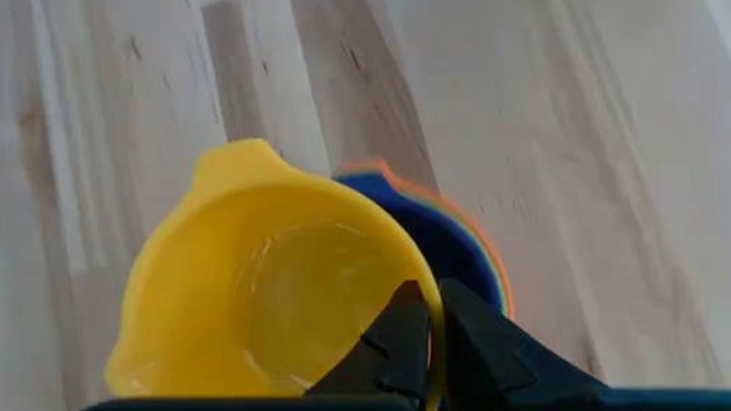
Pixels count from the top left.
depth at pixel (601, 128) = 19.4 centimeters.
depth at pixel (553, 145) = 19.6 centimeters.
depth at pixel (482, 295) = 13.3 centimeters.
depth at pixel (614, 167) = 19.0 centimeters.
